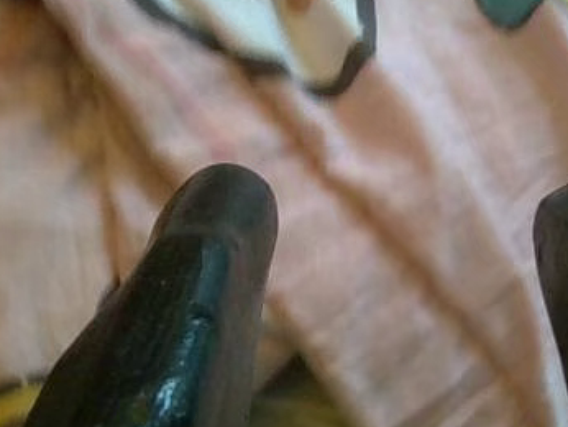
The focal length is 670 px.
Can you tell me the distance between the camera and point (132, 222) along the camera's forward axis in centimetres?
22.3

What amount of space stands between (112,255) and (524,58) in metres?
0.203

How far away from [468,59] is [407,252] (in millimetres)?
110

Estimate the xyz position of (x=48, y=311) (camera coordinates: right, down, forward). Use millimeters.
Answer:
(-72, 30, 213)

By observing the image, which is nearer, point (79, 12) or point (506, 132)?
point (79, 12)

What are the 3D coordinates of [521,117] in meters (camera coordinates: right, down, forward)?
(0.105, -0.043, 0.280)

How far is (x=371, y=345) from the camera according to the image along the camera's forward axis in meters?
0.227

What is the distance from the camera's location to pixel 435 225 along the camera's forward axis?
0.781 ft

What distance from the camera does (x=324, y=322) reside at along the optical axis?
0.224m

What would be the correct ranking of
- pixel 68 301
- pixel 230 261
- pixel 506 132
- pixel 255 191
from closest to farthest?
1. pixel 230 261
2. pixel 255 191
3. pixel 68 301
4. pixel 506 132

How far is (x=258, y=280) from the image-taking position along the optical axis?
9.3cm

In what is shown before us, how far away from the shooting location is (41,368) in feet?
0.683

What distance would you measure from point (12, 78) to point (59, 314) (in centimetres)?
8.5

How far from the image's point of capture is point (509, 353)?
23.3 cm

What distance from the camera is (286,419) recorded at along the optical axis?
0.842 ft

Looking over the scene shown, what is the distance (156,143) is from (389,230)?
87 mm

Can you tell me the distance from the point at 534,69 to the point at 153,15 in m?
0.171

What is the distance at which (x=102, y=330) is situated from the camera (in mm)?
66

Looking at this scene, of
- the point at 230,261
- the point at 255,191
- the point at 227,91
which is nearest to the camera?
the point at 230,261

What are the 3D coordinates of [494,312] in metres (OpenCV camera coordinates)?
(0.076, 0.036, 0.235)

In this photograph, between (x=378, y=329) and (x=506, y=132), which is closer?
(x=378, y=329)

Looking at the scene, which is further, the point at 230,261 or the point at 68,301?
the point at 68,301

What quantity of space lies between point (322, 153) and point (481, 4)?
0.448ft
